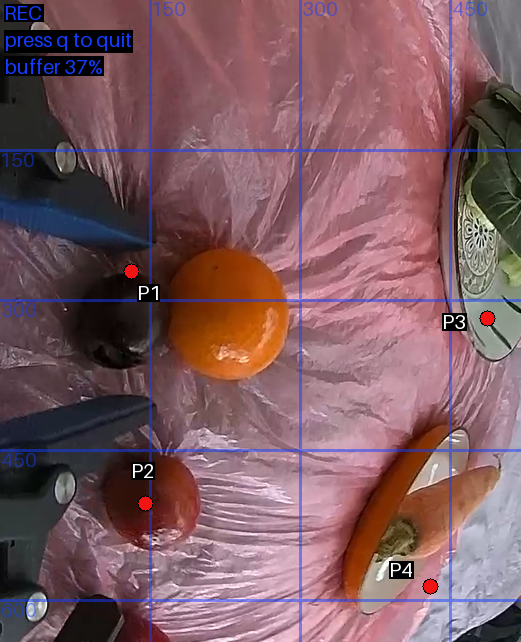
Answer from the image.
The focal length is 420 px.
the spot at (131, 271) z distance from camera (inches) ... 4.5
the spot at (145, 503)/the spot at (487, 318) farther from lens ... spot at (487, 318)
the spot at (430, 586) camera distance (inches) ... 13.3
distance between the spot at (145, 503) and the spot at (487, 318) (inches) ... 11.3
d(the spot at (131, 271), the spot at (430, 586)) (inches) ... 16.4
